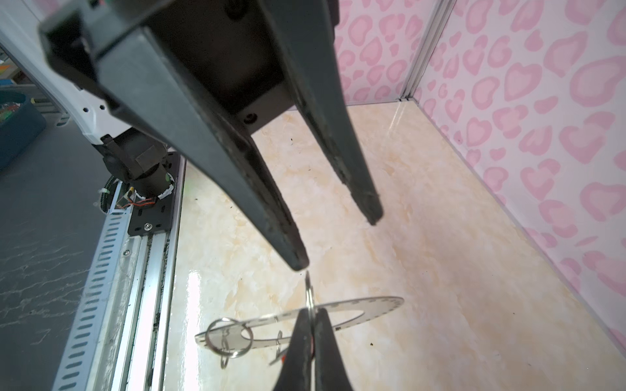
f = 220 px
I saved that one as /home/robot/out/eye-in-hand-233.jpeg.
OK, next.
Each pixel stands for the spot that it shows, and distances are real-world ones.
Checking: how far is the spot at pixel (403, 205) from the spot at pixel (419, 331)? Somewhere around 23.6 cm.
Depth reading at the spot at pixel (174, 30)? Depth: 6.7 cm.
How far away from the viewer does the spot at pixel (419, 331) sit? The spot at pixel (419, 331) sits about 35.5 cm away.
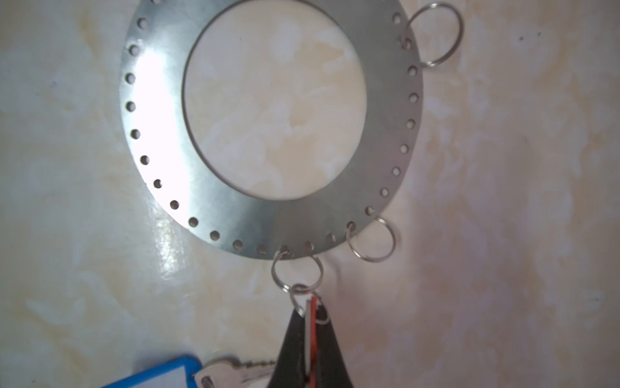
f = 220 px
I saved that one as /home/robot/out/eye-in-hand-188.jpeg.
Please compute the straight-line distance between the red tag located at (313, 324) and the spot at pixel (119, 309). About 9.9 cm.
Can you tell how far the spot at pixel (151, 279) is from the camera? I'd say 10.7 cm.
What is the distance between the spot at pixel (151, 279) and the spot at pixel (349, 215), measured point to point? Around 10.3 cm, point to point.
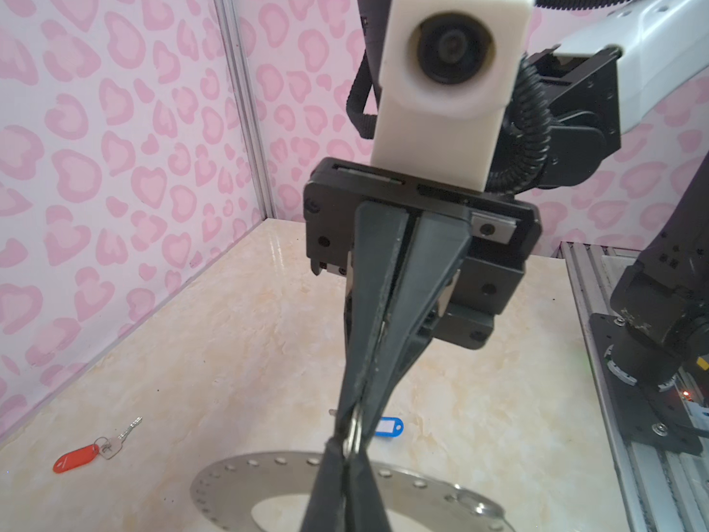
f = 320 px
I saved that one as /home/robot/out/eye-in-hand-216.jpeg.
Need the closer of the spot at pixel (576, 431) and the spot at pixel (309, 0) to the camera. That would be the spot at pixel (576, 431).
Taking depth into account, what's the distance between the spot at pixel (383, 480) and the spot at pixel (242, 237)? Looks like 78.2 cm.
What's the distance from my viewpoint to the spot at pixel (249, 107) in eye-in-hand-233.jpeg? 10.7 cm, roughly.
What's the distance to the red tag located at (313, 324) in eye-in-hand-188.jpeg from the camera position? I'd say 8.0 cm.
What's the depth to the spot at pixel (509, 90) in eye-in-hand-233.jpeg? Maybe 50.0 cm.
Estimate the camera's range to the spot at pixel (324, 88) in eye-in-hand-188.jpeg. Looks like 10.3 cm.
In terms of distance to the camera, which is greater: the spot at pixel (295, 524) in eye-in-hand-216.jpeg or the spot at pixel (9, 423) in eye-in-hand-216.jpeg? The spot at pixel (9, 423) in eye-in-hand-216.jpeg is farther.
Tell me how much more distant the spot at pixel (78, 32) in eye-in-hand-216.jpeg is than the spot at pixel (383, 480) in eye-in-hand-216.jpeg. By about 33.8 cm.
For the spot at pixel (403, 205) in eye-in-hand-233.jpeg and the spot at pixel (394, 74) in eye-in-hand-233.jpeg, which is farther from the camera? The spot at pixel (394, 74) in eye-in-hand-233.jpeg, I'd say.
